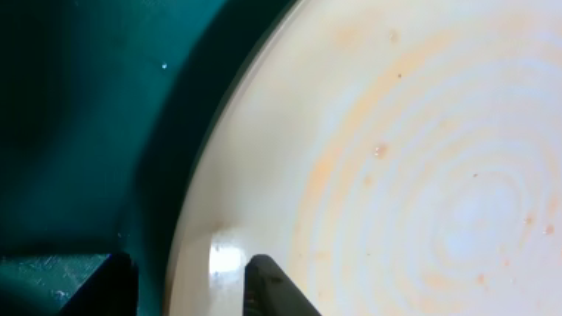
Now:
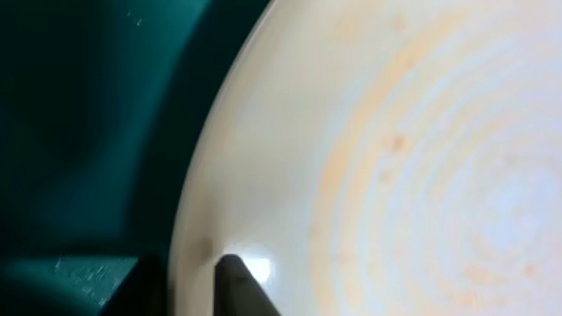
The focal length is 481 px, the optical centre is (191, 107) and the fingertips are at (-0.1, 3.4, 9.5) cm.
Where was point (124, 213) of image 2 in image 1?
[78, 211]
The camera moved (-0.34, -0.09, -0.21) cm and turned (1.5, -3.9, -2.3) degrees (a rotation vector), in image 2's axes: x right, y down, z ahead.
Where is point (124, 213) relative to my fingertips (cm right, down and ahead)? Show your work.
In image 1: (78, 211)
Lens distortion: small
Without the rotation = (78, 211) rotated by (-1.5, 3.9, 2.3) degrees = (107, 219)
Disparity in x = 107 - 124 = -17 px
Pixels from centre = 107 - 191 = -84 px
Depth = (focal length × move right - pixels from centre × move ahead) / disparity = (481 × (-0.34) - (-84) × (-0.21)) / (-17) = (-163.54 - 17.64) / (-17) = -181.18 / (-17) = 10.7 cm
Right of the camera = (x - centre x) × depth / focal length = (124 - 191) × 10.7 / 481 = -1.5 cm
Down from the camera = (y - centre y) × depth / focal length = (213 - 107) × 10.7 / 481 = 2.4 cm
From the fingertips = (right, down, depth) - fingertips = (-1.5, 2.4, 10.7) - (-0.1, 3.4, 9.5) = (-1.4, -1.0, 1.2) cm
Would the fingertips close on that exact spot? no
